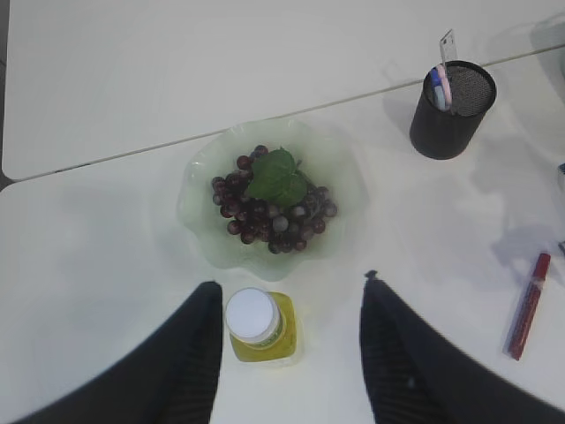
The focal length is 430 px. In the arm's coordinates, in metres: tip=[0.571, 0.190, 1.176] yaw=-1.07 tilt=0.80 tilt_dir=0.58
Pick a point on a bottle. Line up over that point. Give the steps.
Bottle: pixel (260, 326)
Where the gripper would land: (314, 377)
Offset right in the picture ≈ -0.037 m
Offset up in the picture ≈ 0.028 m
Picture right, in the arm's axes = (cos(yaw), sin(yaw)) = (cos(-1.07), sin(-1.07)) = (0.480, -0.877)
Picture up, in the arm's axes = (-sin(yaw), cos(yaw)) = (0.877, 0.480)
Move = offset right * picture right + offset up * picture up = -0.037 * (0.480, -0.877) + 0.028 * (0.877, 0.480) = (0.007, 0.046) m
New position = tip + move = (0.571, 0.190) + (0.007, 0.046) = (0.578, 0.236) m
Length of the move = sqrt(0.007^2 + 0.046^2) = 0.047 m
Already lined up (within 0.02 m)? 0.047 >= 0.02, so no
